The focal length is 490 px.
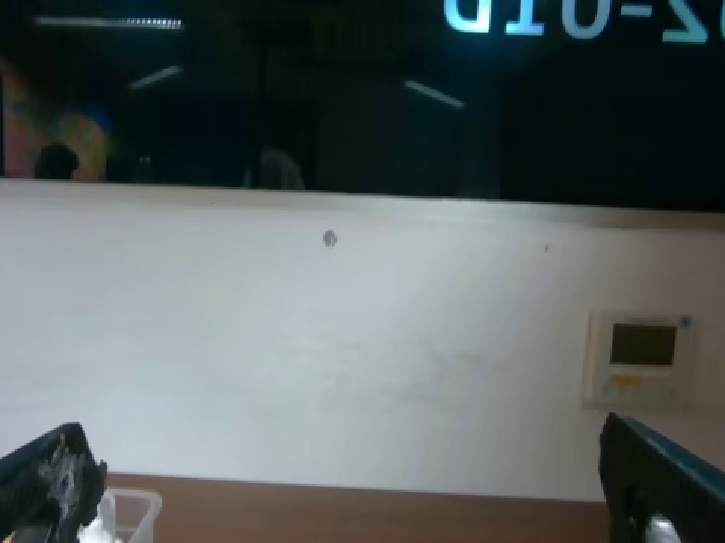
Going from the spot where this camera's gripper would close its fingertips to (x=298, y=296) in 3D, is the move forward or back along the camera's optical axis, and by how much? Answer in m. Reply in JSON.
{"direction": "forward", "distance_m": 0.539}

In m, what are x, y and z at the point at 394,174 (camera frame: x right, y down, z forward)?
(0.041, -0.127, 0.646)

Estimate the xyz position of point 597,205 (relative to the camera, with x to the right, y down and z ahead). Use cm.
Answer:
(30.7, -8.6, 66.6)

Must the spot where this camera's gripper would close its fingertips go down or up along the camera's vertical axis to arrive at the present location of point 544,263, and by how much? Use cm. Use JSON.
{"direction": "up", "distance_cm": 4.5}

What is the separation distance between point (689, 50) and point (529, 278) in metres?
0.357

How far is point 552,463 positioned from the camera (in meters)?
0.659

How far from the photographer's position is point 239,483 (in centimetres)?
65.2

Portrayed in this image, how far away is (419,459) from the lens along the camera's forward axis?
654 mm

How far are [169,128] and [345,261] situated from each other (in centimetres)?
28.8

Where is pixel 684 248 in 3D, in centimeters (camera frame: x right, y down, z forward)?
(40.4, -2.9, 64.3)

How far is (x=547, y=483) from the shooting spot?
661mm

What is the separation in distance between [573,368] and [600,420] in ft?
0.255

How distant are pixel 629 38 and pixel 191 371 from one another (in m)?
0.715

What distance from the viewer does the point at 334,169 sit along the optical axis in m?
0.641

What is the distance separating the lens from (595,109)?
65.3 cm

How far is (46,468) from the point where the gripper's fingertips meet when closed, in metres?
0.048

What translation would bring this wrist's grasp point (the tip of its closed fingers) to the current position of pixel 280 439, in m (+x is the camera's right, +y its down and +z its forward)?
(-0.104, 0.192, 0.558)

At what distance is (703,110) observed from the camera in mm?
661

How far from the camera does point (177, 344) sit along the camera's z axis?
638 mm

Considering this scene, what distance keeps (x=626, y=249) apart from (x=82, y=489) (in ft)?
2.217

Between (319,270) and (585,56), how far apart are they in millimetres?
438

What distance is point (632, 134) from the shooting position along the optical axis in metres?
0.659
